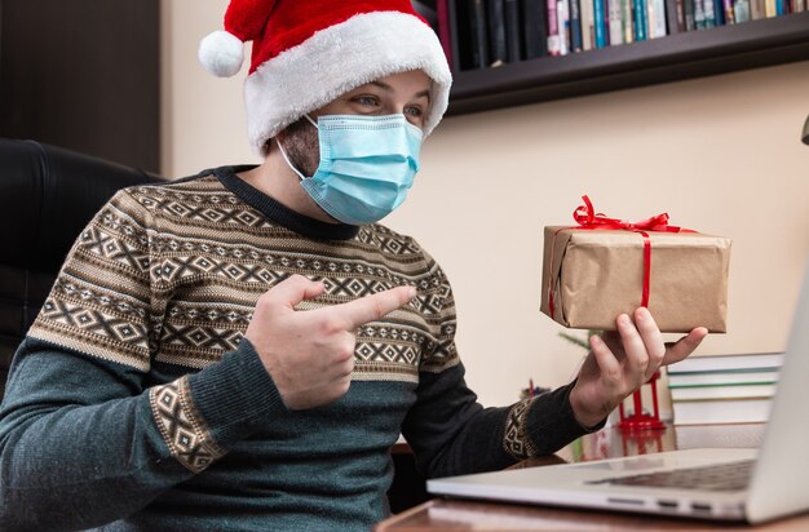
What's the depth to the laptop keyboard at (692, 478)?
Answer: Maybe 107 centimetres.
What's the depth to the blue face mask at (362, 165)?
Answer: Maybe 162 centimetres.
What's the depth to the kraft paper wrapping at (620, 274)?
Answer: Maybe 140 centimetres.
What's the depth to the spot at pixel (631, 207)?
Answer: Maybe 226 centimetres.
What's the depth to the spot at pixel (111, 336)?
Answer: Maybe 142 centimetres.
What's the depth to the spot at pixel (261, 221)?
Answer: Maybe 163 centimetres.
